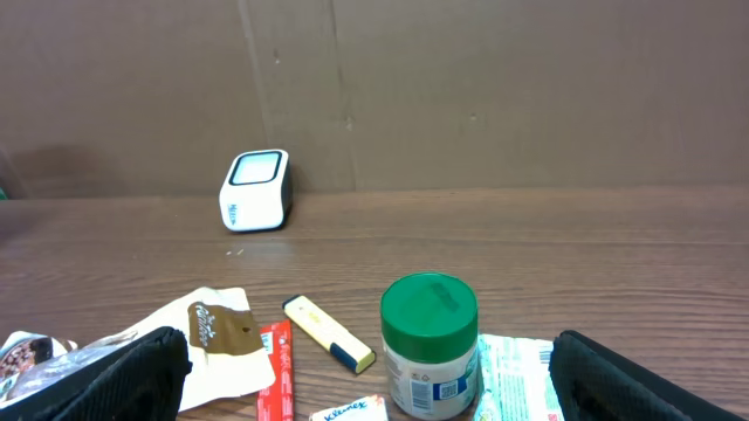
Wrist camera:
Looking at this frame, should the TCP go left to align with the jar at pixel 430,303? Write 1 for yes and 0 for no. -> 0
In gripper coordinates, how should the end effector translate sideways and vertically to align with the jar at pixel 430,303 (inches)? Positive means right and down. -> (1.5, 3.6)
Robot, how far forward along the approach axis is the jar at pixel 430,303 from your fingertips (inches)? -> 5.2
